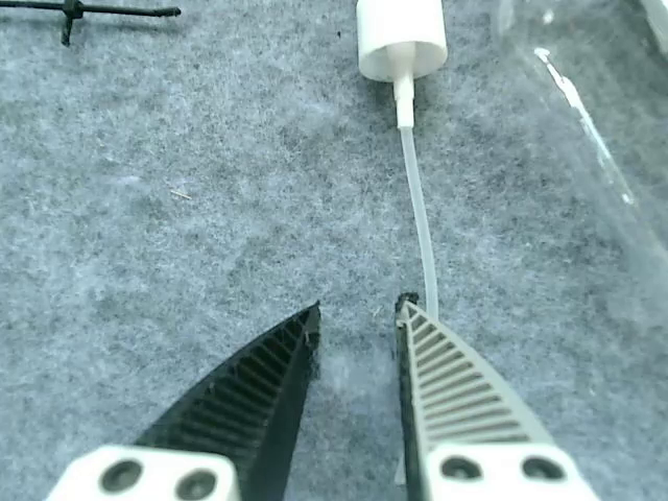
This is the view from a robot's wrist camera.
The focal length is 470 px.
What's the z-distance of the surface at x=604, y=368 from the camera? about 123 mm
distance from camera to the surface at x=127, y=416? about 138 mm
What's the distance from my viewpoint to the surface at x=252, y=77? about 139 mm
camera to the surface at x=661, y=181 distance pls about 123 mm
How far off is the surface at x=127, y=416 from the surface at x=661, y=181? about 160 mm
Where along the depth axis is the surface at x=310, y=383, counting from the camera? about 131 mm
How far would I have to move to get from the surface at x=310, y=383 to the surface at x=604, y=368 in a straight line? about 77 mm
